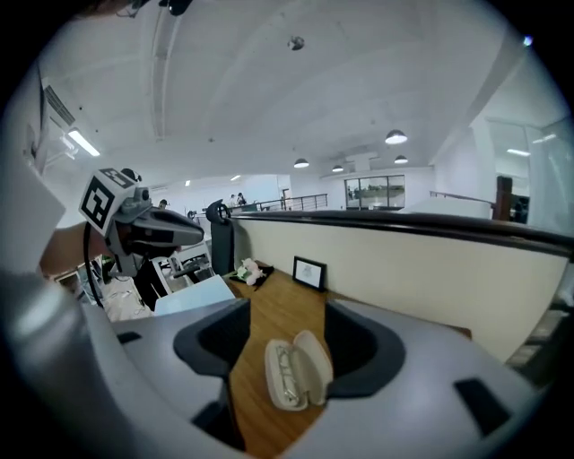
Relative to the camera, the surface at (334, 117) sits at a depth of 322 cm.
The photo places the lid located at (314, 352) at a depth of 24 cm.
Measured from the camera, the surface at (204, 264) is 159 cm away.
